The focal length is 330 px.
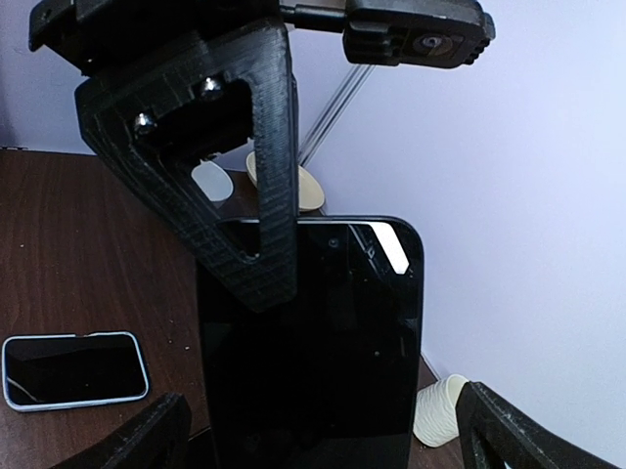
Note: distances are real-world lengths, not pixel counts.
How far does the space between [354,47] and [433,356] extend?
2.054 feet

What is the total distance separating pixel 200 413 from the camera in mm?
302

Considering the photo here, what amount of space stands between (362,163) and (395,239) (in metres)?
0.659

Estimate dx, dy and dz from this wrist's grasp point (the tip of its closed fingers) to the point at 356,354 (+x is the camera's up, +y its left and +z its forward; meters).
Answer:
(0.016, -0.010, 0.007)

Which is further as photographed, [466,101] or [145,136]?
[466,101]

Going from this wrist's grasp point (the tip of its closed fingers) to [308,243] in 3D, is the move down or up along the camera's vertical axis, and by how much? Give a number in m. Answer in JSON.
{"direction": "up", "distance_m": 0.051}

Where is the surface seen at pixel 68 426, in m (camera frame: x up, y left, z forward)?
(-0.180, 0.230, 0.209)

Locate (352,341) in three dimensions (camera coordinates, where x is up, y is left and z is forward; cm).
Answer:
(-3.4, -1.1, 9.9)

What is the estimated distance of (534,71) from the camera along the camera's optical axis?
1.542ft

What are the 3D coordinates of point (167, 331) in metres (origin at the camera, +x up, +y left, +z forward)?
(-0.117, 0.176, 0.352)

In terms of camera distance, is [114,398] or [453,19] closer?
[453,19]

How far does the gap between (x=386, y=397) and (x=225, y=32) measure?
120mm

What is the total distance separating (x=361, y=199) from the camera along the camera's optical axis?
73.4 centimetres

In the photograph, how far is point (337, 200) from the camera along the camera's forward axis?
0.780m

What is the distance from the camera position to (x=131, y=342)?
0.990ft

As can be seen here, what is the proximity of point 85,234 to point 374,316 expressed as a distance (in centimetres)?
42.2

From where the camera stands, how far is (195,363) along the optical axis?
34.3cm

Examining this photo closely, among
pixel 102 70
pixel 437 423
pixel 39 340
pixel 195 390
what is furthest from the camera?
pixel 437 423

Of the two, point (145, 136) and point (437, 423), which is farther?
point (437, 423)

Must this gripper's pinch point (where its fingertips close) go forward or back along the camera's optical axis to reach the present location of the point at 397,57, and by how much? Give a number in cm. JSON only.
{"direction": "forward", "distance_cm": 2.0}

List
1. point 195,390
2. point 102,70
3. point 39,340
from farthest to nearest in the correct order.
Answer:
point 195,390
point 39,340
point 102,70

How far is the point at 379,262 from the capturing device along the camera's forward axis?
9.9cm

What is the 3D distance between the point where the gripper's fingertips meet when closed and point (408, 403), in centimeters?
3.0

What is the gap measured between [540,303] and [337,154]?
55.0 centimetres

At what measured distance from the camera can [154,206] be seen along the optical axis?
0.085 meters

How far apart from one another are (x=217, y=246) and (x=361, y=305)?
0.150 feet

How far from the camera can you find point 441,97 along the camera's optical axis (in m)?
0.603
